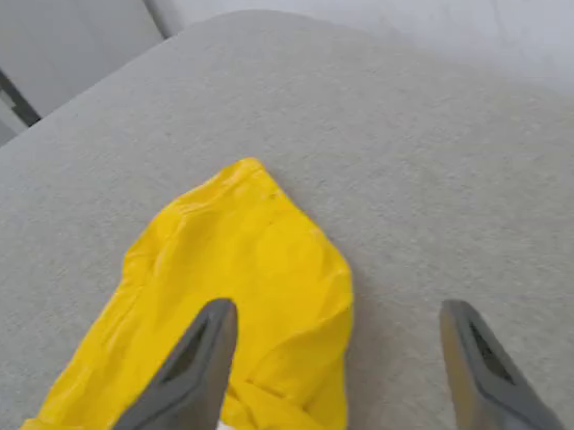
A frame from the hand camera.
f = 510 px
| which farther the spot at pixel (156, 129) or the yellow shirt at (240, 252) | The spot at pixel (156, 129) |
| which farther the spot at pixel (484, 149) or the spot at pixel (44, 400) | The spot at pixel (484, 149) |
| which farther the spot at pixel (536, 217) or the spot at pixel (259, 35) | The spot at pixel (259, 35) |
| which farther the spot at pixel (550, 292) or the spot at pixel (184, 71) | The spot at pixel (184, 71) |
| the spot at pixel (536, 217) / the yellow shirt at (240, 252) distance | 151 millimetres |
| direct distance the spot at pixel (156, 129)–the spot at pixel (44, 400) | 207 millimetres |
